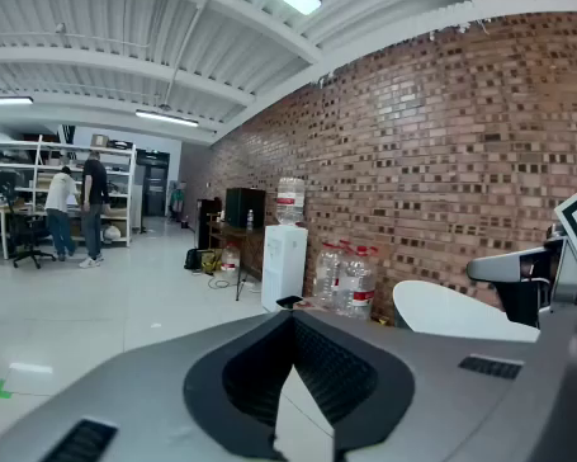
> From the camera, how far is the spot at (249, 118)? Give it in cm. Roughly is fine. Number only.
286
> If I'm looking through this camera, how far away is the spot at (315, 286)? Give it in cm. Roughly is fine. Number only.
153
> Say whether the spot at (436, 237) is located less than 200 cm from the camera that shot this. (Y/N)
Y.
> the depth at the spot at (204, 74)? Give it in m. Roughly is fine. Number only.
2.19
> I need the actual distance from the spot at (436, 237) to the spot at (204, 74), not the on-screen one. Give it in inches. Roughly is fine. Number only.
136
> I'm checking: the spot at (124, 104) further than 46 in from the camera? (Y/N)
Y.
